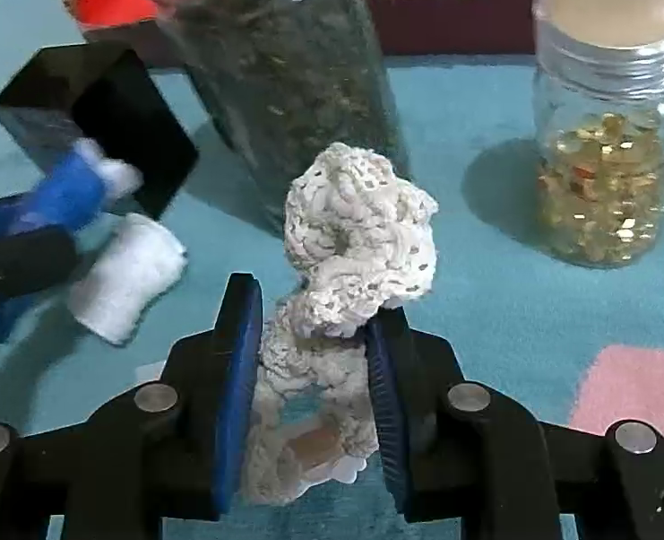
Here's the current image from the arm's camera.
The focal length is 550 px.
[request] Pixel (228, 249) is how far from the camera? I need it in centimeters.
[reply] 20.2 cm.
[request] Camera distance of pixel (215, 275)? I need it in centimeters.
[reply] 19.8 cm.
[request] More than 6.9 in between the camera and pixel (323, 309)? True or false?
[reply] False.
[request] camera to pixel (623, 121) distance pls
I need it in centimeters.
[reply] 11.1 cm.
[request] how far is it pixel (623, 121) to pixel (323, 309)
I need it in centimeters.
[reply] 8.0 cm.
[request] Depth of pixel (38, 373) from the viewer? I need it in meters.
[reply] 0.193 m.
